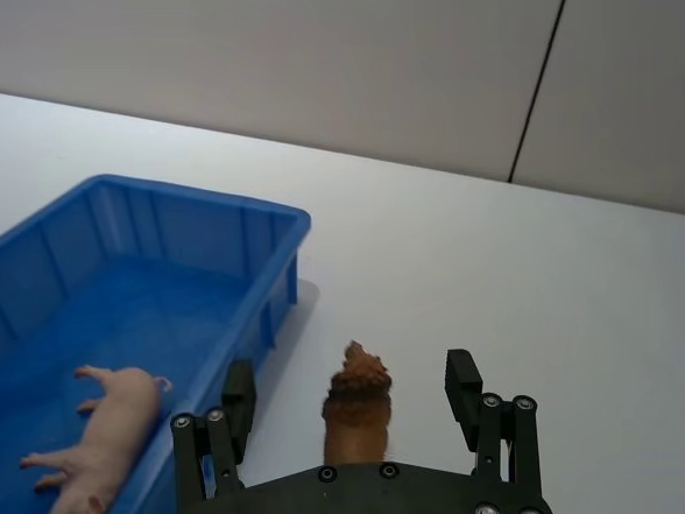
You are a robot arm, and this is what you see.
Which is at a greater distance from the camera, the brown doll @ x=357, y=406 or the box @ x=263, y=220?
The box sits farther back.
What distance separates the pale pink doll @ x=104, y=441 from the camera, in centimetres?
Roughly 22.6 cm.
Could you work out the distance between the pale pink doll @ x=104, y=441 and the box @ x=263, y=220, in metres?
That's roughly 0.168 m.
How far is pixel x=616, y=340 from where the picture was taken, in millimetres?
Around 343 mm.
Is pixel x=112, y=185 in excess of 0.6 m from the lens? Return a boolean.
False
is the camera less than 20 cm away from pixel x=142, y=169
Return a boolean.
False
